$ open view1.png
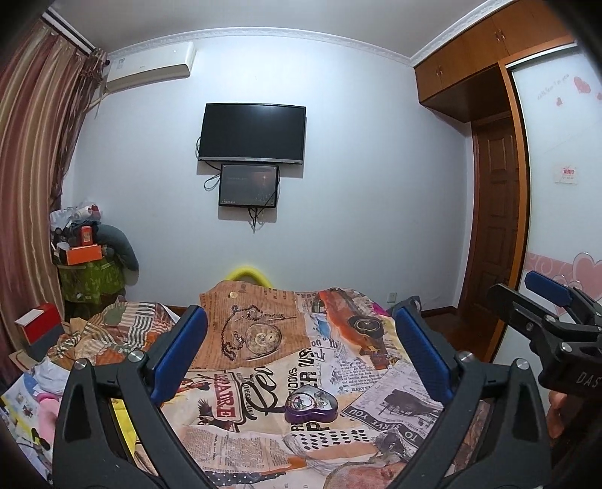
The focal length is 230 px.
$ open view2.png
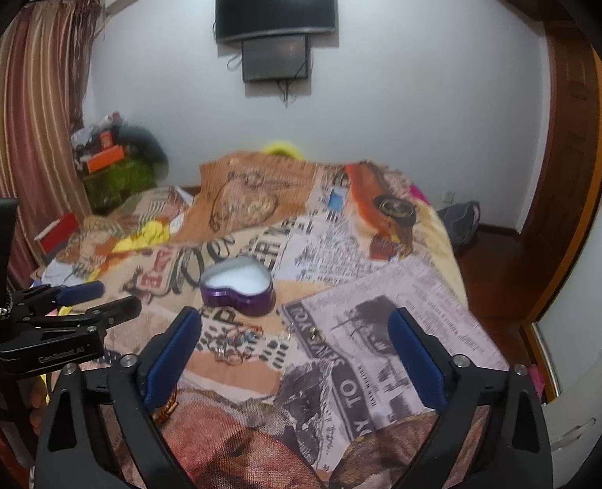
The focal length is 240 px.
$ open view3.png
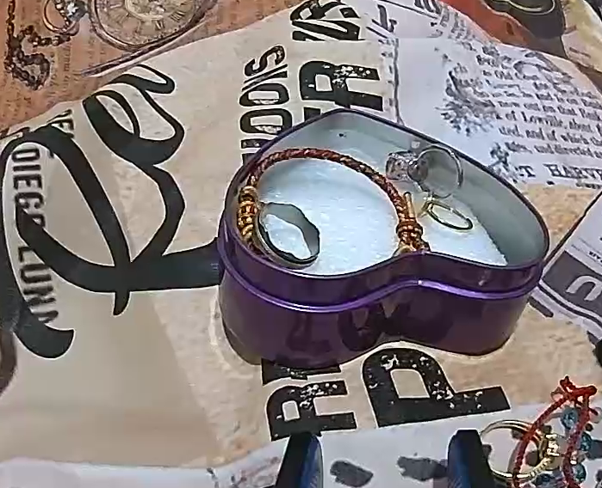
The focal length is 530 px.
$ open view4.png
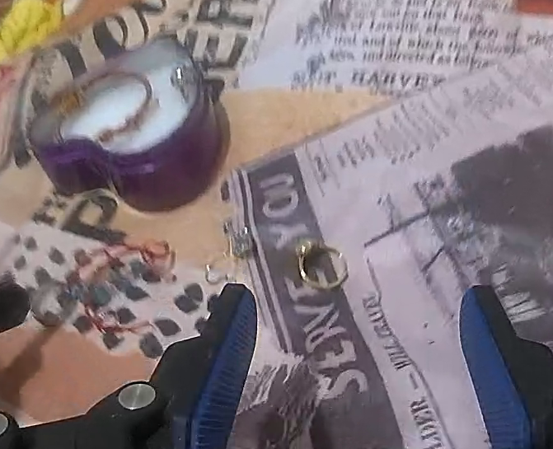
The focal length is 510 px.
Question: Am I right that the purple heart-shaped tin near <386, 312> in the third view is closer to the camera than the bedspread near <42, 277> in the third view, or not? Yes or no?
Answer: Yes.

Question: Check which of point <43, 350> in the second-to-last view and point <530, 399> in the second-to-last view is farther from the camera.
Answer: I think point <43, 350> in the second-to-last view.

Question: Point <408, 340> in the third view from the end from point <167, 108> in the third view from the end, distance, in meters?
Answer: Approximately 1.87 metres.

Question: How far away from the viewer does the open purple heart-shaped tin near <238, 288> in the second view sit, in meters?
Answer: Around 0.31 metres.

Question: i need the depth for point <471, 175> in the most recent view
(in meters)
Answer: Estimated at 0.19 metres.

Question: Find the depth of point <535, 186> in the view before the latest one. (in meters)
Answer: Point <535, 186> in the view before the latest one sits about 0.22 metres away.

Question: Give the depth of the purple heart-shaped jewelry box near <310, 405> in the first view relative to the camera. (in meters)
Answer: Looks like 0.37 metres.

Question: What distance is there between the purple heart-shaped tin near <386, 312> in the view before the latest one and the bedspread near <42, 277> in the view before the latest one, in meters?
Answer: It comes to 0.13 metres.

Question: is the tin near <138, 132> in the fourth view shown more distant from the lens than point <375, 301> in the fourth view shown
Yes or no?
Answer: Yes.

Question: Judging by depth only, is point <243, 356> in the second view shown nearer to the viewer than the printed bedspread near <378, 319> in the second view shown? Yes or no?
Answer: Yes.

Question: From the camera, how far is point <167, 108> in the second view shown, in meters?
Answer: Point <167, 108> in the second view shown sits about 1.31 metres away.

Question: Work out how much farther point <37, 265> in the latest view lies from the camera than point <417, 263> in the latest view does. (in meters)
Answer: by 0.04 metres

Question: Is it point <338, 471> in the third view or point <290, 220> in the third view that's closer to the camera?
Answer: Closer: point <338, 471> in the third view

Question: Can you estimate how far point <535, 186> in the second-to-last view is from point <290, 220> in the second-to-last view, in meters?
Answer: It's about 0.13 metres.

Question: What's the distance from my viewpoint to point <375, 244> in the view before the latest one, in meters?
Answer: That's 0.16 metres.

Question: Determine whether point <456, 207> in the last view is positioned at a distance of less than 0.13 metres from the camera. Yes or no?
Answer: No.

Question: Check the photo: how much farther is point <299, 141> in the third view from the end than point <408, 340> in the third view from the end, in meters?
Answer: Looks like 1.33 metres.

